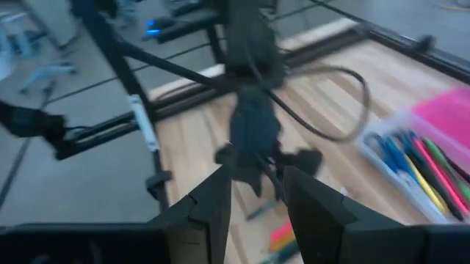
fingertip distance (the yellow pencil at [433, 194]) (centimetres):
42
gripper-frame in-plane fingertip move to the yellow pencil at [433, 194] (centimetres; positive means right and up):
[31, -17]
